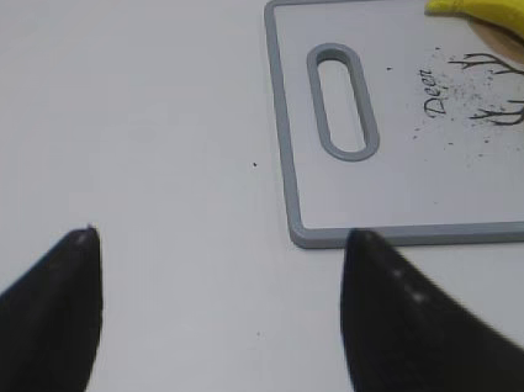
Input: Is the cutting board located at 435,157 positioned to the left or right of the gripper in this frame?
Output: right
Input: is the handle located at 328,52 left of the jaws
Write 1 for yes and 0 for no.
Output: 0
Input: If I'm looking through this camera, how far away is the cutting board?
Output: about 397 millimeters
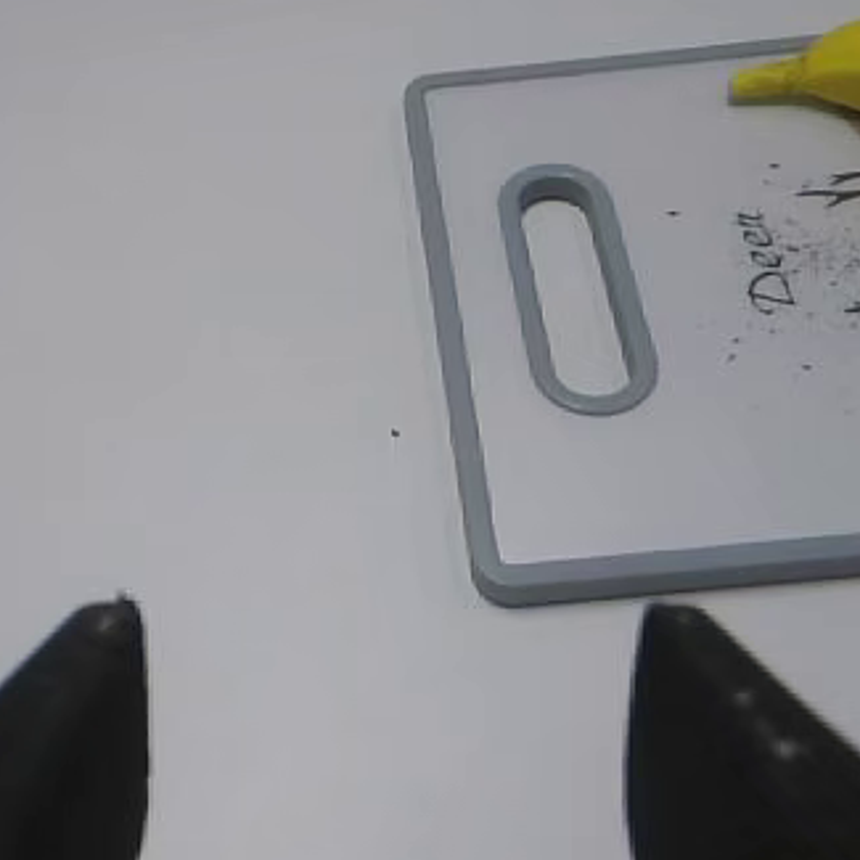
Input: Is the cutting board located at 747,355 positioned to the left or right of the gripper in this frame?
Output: right
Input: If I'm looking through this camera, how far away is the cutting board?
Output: about 410 millimeters
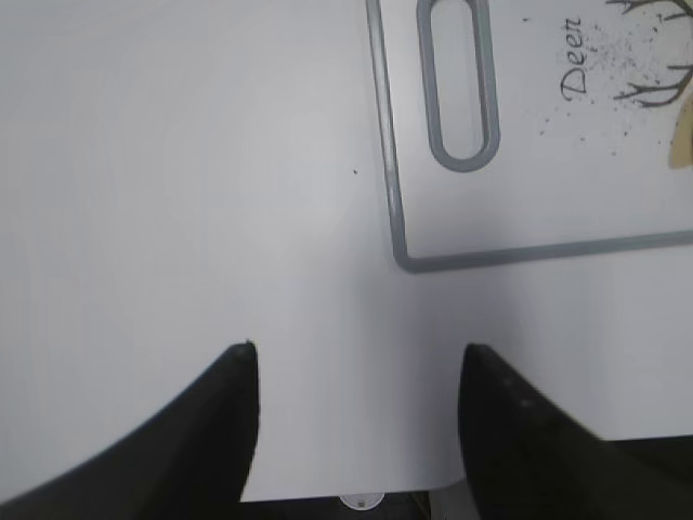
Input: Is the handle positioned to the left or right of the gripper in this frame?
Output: right
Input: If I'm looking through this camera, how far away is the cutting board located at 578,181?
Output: about 305 millimeters
